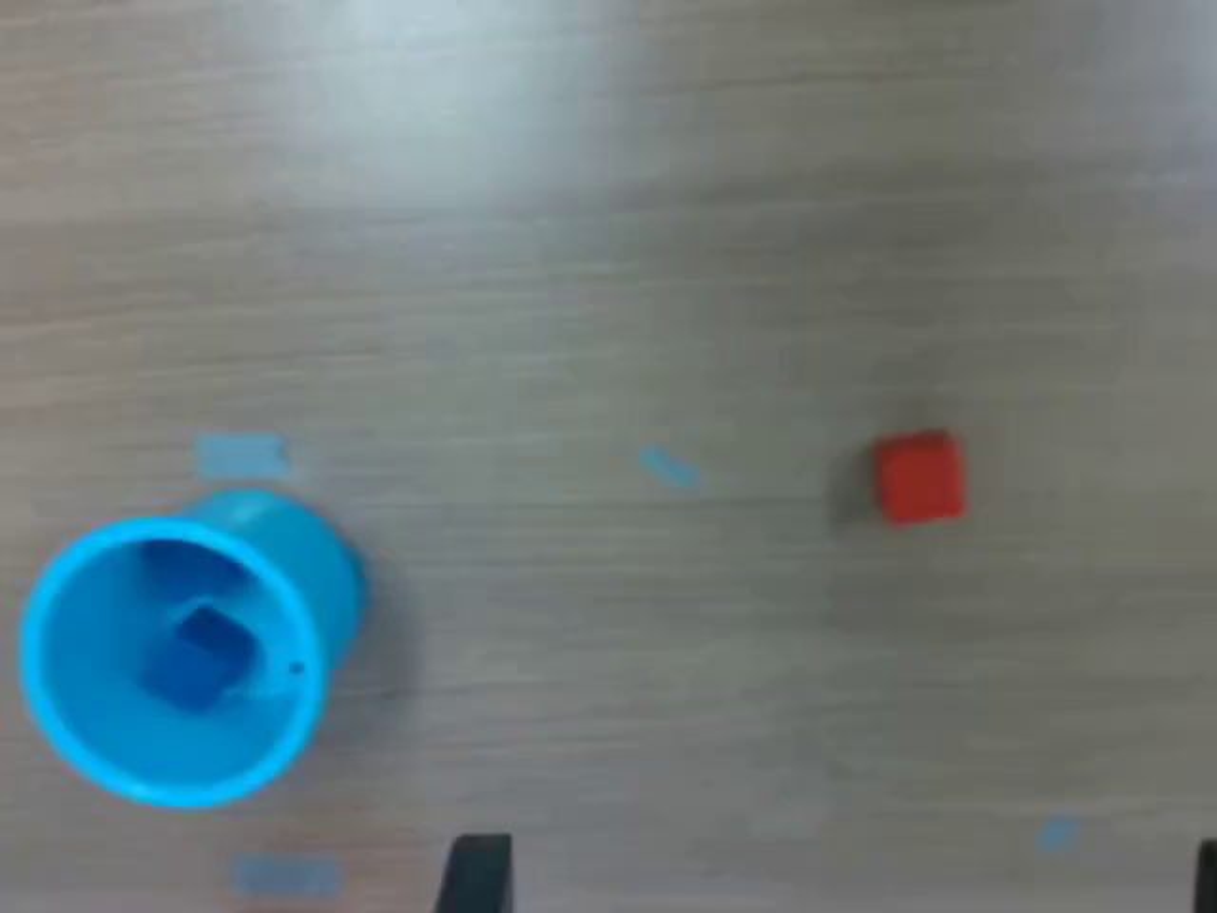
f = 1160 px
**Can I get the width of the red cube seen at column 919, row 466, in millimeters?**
28 millimeters

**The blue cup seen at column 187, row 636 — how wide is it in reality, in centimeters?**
9.7 centimeters

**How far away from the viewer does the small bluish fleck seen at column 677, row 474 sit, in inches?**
16.8 inches

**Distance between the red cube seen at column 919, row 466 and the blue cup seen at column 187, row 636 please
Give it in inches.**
10.5 inches

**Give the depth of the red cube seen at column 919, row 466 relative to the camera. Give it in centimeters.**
39.5 centimeters

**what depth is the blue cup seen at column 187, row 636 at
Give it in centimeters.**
42.4 centimeters

